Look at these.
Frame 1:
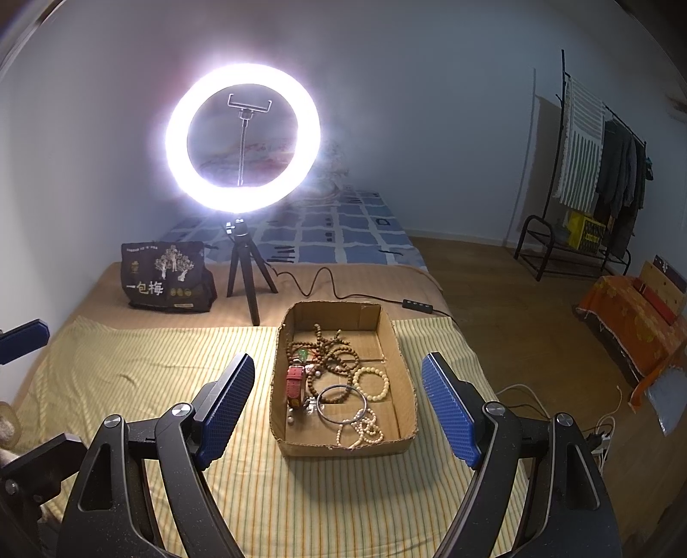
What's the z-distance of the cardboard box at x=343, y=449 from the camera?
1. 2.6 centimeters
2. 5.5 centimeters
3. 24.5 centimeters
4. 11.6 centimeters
3. 24.5 centimeters
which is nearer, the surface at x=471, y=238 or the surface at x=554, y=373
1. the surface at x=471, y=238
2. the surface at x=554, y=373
2. the surface at x=554, y=373
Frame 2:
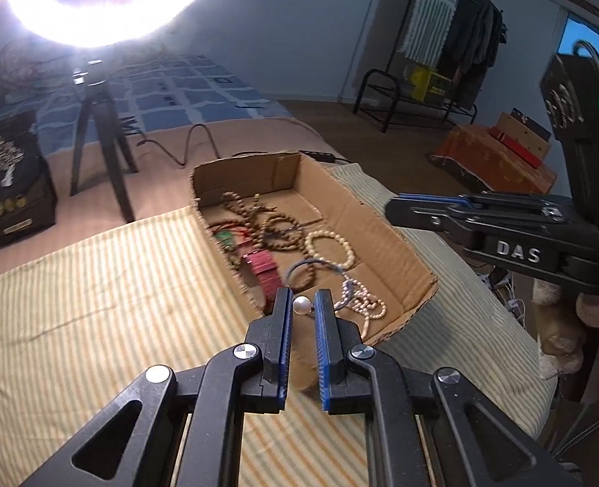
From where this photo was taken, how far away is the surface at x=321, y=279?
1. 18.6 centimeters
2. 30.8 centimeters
2. 30.8 centimeters
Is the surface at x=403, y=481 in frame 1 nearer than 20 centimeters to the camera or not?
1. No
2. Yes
1. No
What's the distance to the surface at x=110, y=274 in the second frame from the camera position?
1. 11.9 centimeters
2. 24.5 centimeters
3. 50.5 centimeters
2. 24.5 centimeters
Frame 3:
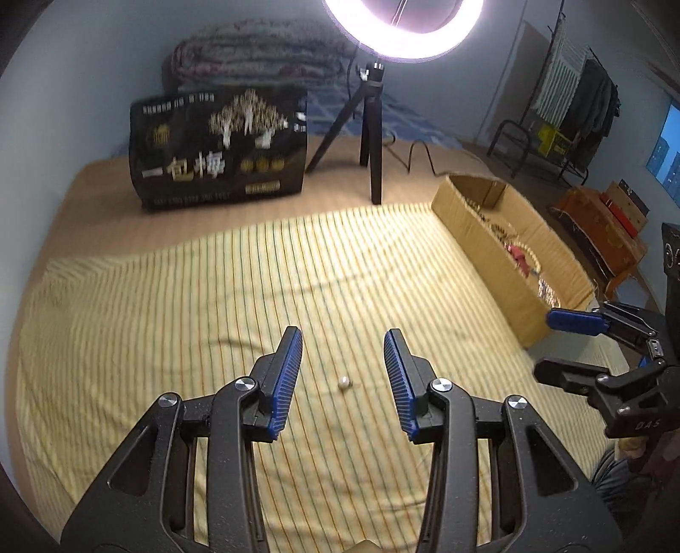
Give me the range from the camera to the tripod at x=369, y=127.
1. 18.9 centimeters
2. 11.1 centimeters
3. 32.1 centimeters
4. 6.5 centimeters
3. 32.1 centimeters
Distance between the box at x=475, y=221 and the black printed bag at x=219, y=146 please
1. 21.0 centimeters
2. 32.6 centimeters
2. 32.6 centimeters
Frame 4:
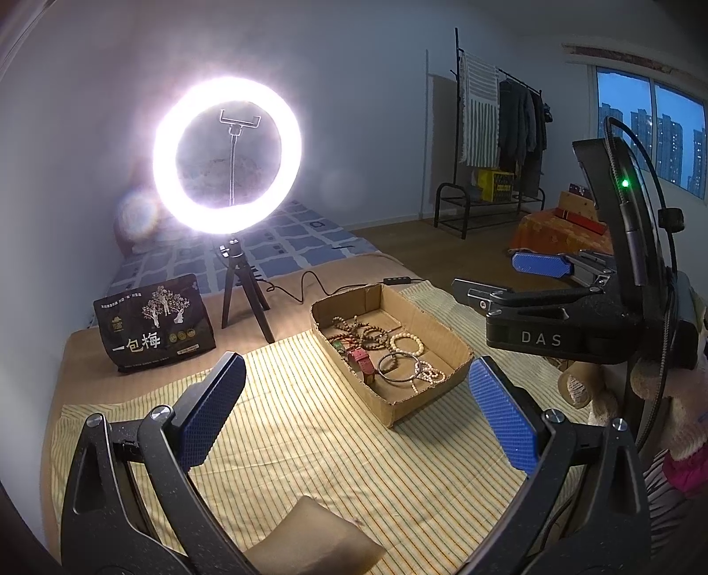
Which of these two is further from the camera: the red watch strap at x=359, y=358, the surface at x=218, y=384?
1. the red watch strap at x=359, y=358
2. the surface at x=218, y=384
1. the red watch strap at x=359, y=358
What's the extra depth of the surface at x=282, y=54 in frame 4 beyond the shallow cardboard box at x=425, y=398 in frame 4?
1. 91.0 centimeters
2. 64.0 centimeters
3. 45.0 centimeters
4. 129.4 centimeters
1. 91.0 centimeters
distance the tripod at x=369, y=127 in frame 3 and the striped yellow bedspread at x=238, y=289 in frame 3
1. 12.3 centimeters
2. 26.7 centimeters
2. 26.7 centimeters
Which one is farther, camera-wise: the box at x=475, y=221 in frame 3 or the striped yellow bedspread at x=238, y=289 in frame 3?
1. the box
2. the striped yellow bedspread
1. the box
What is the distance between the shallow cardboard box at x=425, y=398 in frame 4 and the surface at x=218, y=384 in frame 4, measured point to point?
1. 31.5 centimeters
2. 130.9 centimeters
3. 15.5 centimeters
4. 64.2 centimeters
1. 31.5 centimeters
